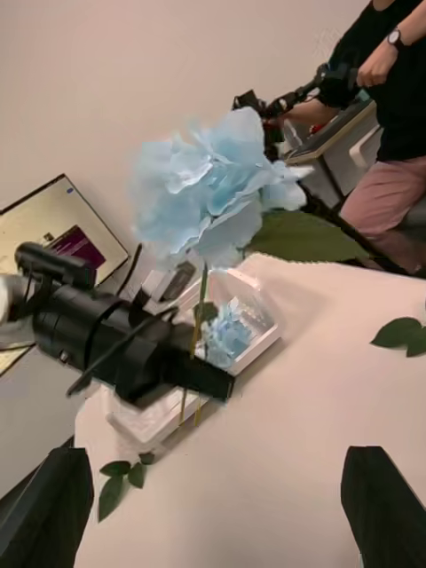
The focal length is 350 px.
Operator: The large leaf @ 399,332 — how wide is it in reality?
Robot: 2.2 inches
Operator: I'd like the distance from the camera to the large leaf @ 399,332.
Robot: 19.5 inches
